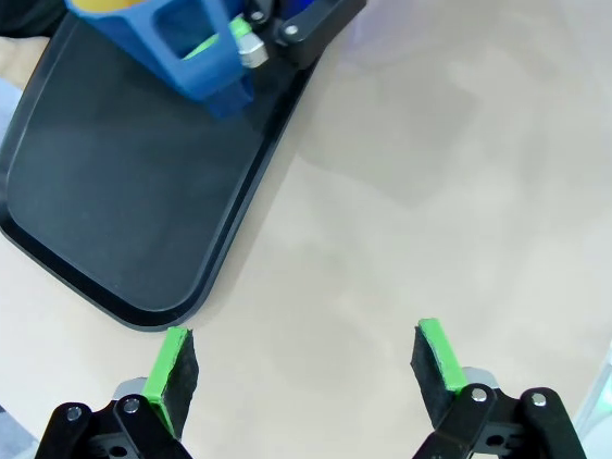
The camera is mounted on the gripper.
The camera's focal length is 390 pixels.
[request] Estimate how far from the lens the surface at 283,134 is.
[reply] 28.5 cm
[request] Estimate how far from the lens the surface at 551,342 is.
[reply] 26.0 cm
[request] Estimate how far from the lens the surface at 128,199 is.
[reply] 29.4 cm
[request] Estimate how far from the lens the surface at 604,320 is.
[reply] 25.5 cm
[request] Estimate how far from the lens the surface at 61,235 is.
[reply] 30.0 cm
